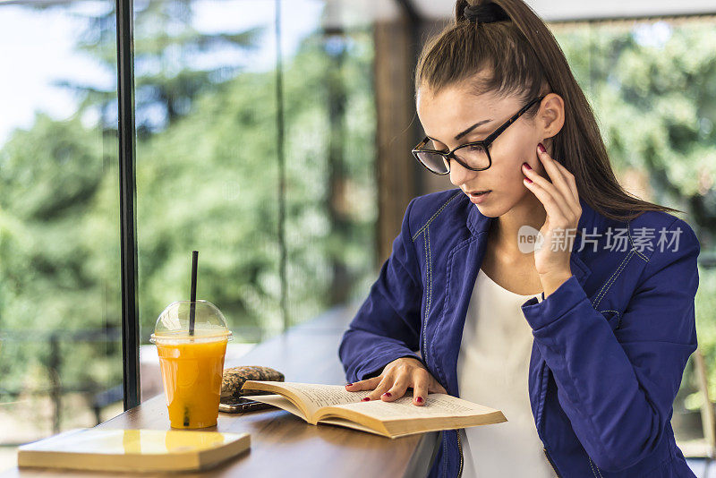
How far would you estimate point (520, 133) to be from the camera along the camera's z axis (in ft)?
3.76

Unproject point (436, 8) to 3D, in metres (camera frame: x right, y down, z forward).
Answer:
(0.56, -1.64, 5.13)

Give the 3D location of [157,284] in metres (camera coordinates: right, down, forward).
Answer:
(-0.47, 0.11, 1.69)

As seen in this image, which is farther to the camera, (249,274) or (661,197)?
(661,197)

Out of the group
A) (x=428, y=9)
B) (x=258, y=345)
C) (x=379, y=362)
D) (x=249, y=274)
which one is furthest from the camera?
(x=428, y=9)

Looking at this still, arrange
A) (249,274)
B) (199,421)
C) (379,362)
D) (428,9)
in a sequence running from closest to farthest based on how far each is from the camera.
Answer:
(199,421) → (379,362) → (249,274) → (428,9)

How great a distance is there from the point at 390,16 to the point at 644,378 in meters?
4.13

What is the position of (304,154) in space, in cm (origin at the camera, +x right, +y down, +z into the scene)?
(-24, -39, 329)

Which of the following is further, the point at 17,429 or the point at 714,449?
the point at 714,449

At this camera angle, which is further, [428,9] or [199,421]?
[428,9]

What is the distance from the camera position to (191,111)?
2.29m

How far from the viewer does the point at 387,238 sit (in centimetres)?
477

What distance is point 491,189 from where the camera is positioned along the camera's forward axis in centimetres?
116

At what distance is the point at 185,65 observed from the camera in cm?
217

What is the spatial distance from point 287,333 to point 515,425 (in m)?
1.57

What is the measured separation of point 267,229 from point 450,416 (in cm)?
196

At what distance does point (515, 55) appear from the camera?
3.81 ft

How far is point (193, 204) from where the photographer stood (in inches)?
89.9

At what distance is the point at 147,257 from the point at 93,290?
24 cm

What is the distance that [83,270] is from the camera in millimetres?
1286

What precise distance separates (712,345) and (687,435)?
617 millimetres

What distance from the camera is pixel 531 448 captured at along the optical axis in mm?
1207

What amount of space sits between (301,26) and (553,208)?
8.05 ft
